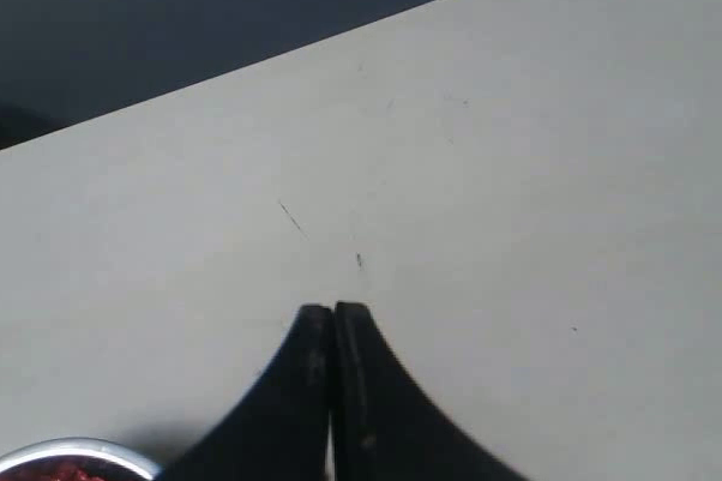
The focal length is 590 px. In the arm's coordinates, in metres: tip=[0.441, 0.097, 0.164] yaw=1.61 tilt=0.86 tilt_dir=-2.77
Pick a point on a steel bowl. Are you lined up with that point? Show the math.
Steel bowl: pixel (113, 462)
Where the gripper would land if lowered straight down: (467, 419)
Error right in the picture ≈ -0.166 m
Error up in the picture ≈ -0.020 m
Picture right, in the arm's axes = (cos(yaw), sin(yaw)) = (cos(1.61), sin(1.61)) = (-0.039, 0.999)
Picture up, in the arm's axes = (-sin(yaw), cos(yaw)) = (-0.999, -0.039)
Move = error right × picture right + error up × picture up = -0.166 × (-0.039, 0.999) + (-0.020) × (-0.999, -0.039) = (0.026, -0.165) m
Goal = tip + move = (0.441, 0.097) + (0.026, -0.165) = (0.467, -0.068) m
Distance to move = √(0.026² + (-0.165)²) = 0.167 m
Lined up (within 0.02 m)? 0.167 ≥ 0.02, so no
